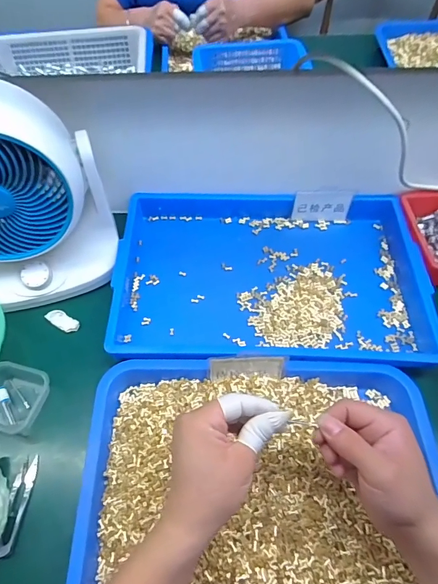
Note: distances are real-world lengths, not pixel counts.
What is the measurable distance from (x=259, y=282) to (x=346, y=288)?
12.6 cm

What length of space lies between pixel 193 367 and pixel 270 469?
0.145 meters

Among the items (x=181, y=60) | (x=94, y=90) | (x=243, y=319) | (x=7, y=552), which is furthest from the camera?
(x=181, y=60)

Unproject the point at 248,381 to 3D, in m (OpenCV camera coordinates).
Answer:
(0.035, 0.112, 0.467)

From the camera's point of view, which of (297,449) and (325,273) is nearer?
(297,449)

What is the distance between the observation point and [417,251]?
1.870 feet

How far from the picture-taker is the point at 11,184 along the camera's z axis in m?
0.428

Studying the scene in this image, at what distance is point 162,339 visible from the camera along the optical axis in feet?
1.701

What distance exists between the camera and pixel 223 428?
1.043ft

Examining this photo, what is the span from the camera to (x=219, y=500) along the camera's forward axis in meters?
0.289

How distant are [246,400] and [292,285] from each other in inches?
11.12

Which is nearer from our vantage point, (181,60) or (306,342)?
(306,342)

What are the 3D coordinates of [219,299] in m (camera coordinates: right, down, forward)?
(-0.001, 0.013, 0.563)

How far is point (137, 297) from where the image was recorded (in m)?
0.558

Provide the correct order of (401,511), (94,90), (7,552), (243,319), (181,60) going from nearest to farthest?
(401,511), (7,552), (243,319), (94,90), (181,60)

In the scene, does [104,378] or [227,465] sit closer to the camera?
[227,465]

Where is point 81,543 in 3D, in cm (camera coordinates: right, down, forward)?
(-13.9, 25.4, 35.5)

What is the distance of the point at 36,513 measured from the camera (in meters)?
0.395

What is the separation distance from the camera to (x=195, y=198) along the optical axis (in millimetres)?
649

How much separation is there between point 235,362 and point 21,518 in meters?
0.304

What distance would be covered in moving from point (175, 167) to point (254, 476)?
1.634 ft

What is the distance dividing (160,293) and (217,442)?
0.982 ft

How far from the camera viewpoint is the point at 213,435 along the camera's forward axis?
30.5 centimetres
